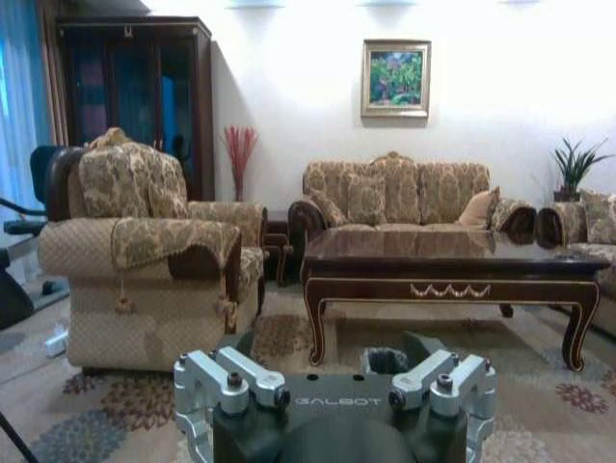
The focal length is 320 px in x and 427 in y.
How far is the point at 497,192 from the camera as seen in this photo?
2.927 m

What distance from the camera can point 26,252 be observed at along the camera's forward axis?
2.441 meters

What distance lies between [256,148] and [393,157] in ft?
5.288

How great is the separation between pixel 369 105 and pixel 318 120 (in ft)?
1.999

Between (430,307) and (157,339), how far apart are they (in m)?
2.062

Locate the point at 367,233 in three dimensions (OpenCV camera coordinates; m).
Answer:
(0.474, 0.012, 2.480)

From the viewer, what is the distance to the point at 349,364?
1858mm

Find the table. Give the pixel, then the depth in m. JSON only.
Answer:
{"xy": [452, 269], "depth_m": 1.749}

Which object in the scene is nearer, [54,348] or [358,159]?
[54,348]

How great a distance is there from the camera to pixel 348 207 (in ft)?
10.981

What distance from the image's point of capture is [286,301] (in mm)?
2733

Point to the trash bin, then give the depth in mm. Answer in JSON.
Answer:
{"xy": [383, 360], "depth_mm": 1409}

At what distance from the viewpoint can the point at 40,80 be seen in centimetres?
327.5

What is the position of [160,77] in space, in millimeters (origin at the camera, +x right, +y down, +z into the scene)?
(-1587, -1242, 3380)

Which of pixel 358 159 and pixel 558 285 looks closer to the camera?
pixel 558 285

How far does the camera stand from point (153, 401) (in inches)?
61.50

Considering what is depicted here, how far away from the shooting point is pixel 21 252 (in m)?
2.412

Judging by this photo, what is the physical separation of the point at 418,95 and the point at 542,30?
1.421 m

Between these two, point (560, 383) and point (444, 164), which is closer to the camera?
point (560, 383)
